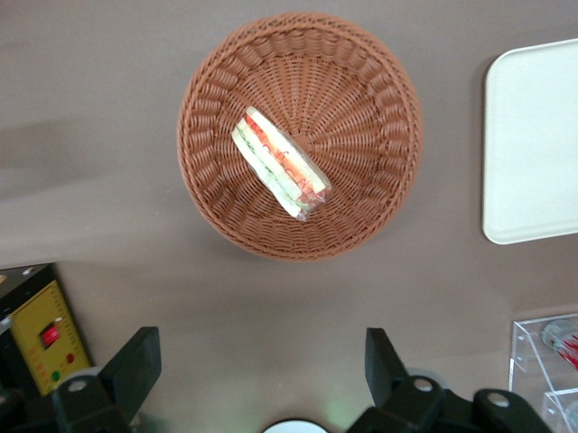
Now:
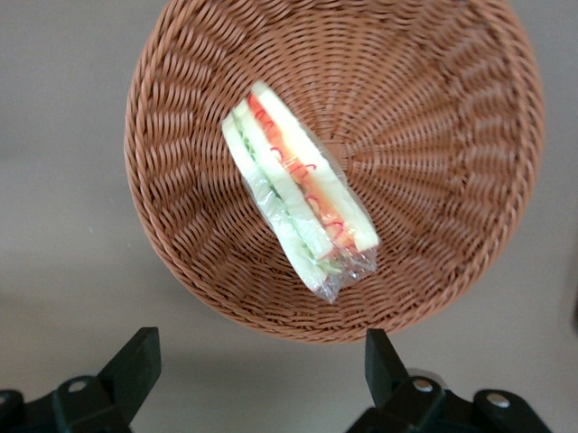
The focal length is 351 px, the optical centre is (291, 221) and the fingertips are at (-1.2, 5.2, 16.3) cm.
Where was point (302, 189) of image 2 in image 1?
[283, 166]
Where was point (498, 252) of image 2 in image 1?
[409, 188]
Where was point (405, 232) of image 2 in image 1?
[356, 184]
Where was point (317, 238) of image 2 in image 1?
[293, 189]
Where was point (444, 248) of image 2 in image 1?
[380, 190]
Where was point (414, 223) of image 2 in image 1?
[360, 177]
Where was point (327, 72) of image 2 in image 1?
[290, 94]
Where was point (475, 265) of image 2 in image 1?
[396, 197]
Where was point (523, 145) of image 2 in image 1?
[409, 122]
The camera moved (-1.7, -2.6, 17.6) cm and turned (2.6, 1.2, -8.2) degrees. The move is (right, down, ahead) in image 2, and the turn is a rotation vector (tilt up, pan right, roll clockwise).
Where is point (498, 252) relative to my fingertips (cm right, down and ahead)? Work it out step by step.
In image 1: (409, 188)
Lens distortion: small
Without the rotation = (409, 188) rotated by (-2.6, -1.2, 8.2) degrees = (403, 221)
Shift in x = 403 - 498 = -95 px
Pixels from centre = 403 - 291 = 112 px
Depth = (focal length * move right - pixels from centre * move ahead) / shift = (351 * (-1.7) - 112 * 17.6) / (-95) = (-596.7 - 1971.2) / (-95) = -2567.9 / (-95) = 27.0 cm
Right of the camera = (x - centre x) * depth / focal length = (498 - 291) * 27.0 / 351 = 15.9 cm
Down from the camera = (y - centre y) * depth / focal length = (252 - 221) * 27.0 / 351 = 2.4 cm
From the fingertips = (right, down, depth) - fingertips = (15.9, 2.4, 27.0) - (-1.2, 5.2, 16.3) = (17.1, -2.8, 10.7) cm
Is that point where the fingertips would close? no
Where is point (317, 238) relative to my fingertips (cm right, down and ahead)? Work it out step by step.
In image 1: (293, 189)
Lens distortion: small
Without the rotation = (293, 189) rotated by (-2.6, -1.2, 8.2) degrees = (289, 205)
Shift in y = 205 - 238 = -33 px
Pixels from centre = 205 - 221 = -16 px
Depth = (focal length * move down - pixels from centre * move ahead) / shift = (351 * (-2.6) - (-16) * 17.6) / (-33) = (-912.6 - (-281.6)) / (-33) = -631 / (-33) = 19.1 cm
Right of the camera = (x - centre x) * depth / focal length = (317 - 291) * 19.1 / 351 = 1.4 cm
Down from the camera = (y - centre y) * depth / focal length = (238 - 221) * 19.1 / 351 = 0.9 cm
From the fingertips = (right, down, depth) - fingertips = (1.4, 0.9, 19.1) - (-1.2, 5.2, 16.3) = (2.6, -4.3, 2.8) cm
Is that point where the fingertips would close? no
